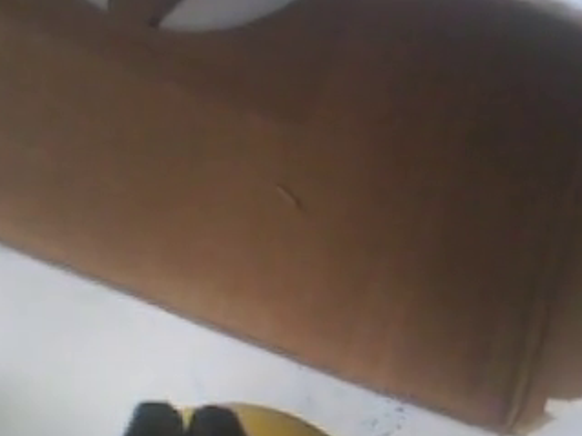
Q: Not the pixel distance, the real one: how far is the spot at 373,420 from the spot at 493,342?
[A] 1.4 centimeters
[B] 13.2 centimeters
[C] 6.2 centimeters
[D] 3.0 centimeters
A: D
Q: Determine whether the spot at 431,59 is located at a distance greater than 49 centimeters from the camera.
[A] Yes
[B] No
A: B
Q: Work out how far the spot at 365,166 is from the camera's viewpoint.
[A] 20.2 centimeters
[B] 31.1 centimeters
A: A
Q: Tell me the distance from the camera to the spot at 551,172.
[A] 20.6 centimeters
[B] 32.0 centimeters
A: A
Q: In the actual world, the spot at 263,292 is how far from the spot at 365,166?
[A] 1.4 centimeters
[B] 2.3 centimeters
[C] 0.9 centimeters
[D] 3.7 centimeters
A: D
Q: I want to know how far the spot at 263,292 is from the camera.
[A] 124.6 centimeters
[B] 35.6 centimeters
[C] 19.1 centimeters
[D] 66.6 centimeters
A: C
